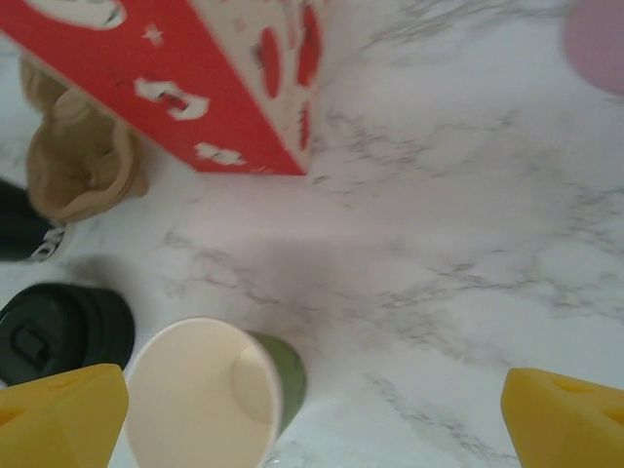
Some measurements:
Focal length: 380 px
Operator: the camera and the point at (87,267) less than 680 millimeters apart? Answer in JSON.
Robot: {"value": true}
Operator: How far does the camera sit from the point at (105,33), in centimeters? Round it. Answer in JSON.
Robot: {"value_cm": 17}
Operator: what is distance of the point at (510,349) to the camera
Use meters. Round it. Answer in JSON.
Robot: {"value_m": 0.26}
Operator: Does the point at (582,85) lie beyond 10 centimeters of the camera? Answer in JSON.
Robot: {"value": true}
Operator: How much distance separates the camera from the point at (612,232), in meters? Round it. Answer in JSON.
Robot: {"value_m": 0.26}
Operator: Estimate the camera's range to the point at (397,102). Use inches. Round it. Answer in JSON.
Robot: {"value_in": 13}
